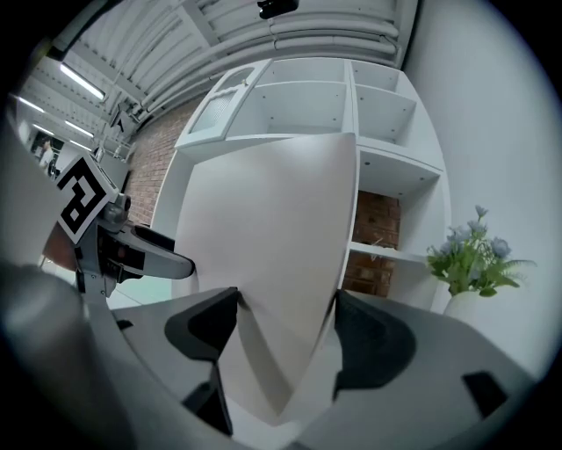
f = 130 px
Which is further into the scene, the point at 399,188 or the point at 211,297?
The point at 399,188

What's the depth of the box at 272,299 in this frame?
8.5 cm

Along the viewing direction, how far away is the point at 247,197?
11.0 cm

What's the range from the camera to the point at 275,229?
9.6 cm

